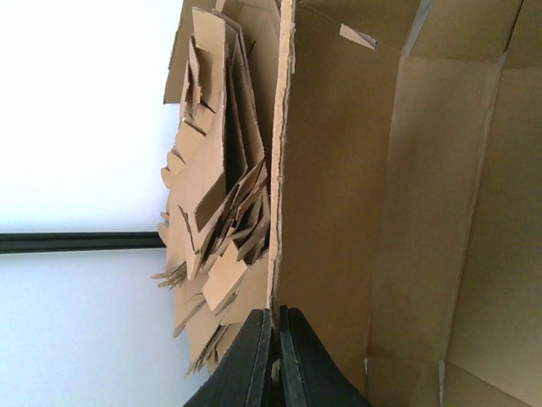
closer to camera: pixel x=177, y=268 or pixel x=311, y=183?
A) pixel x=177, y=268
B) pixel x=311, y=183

B

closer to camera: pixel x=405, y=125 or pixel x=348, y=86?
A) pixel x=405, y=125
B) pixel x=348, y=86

B

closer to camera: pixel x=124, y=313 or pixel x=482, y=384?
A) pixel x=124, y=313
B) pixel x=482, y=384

B

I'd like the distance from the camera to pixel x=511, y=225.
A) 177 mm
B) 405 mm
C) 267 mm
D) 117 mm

A

